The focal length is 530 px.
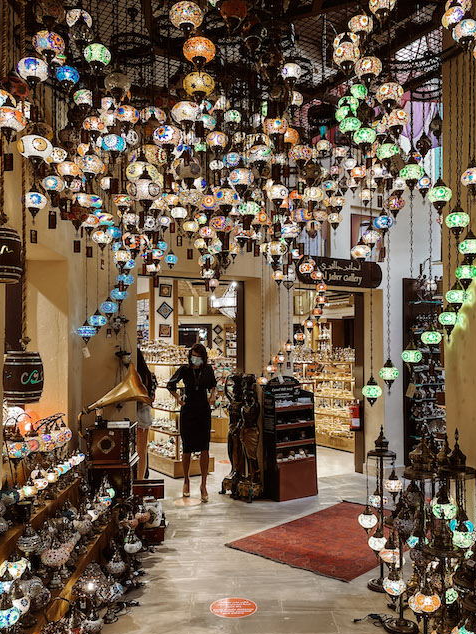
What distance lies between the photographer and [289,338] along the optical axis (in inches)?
337

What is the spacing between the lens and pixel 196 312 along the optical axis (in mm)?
17523

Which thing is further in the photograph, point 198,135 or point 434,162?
point 434,162

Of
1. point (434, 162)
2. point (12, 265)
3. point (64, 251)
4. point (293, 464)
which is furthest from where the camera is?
point (434, 162)

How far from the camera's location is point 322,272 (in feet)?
28.1

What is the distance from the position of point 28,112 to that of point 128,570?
3902 millimetres

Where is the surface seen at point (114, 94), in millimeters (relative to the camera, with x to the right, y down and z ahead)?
(-844, -1518, 3729)

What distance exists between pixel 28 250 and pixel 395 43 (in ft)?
12.6

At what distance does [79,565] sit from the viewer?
4.30 metres

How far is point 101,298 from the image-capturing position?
7092 mm

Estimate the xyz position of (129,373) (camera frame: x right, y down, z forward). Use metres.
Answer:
(-1.31, 0.69, 6.42)

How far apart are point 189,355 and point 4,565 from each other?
4720 mm

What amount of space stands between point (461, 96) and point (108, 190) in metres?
3.08

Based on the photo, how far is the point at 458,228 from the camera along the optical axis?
3.83 m

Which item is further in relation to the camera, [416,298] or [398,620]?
[416,298]

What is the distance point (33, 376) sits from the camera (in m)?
3.56

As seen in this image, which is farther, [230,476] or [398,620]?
[230,476]

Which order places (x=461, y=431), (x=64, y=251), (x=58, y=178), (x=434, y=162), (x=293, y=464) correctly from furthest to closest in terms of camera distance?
(x=434, y=162), (x=293, y=464), (x=64, y=251), (x=461, y=431), (x=58, y=178)

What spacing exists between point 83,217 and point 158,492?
3.39m

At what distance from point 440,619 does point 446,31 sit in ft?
15.8

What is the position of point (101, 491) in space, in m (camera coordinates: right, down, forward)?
(-1.36, 1.74, 5.23)

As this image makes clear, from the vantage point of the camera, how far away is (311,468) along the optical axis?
794cm

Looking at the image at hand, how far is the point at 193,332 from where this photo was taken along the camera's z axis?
17.9 meters
